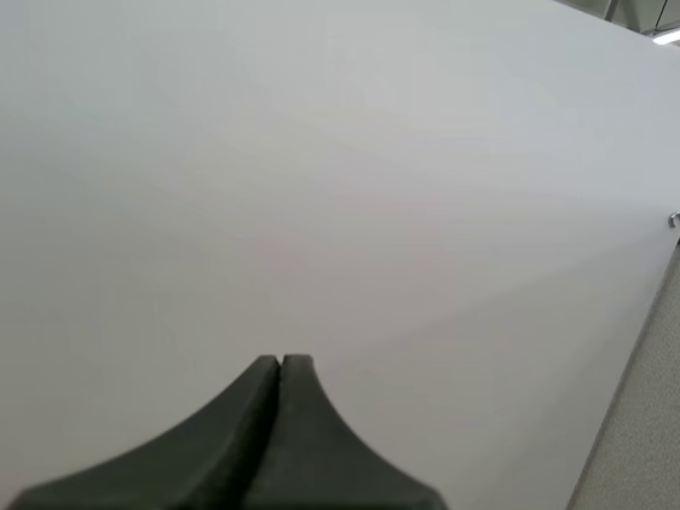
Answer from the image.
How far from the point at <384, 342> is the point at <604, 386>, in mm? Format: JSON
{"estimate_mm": 261}
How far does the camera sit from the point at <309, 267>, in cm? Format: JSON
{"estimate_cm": 45.6}
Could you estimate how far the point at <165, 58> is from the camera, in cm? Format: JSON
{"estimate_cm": 39.8}
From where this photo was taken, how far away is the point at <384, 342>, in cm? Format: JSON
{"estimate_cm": 48.3}
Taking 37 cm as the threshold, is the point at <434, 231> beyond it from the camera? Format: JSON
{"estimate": true}
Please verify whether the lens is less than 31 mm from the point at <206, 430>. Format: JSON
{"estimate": false}
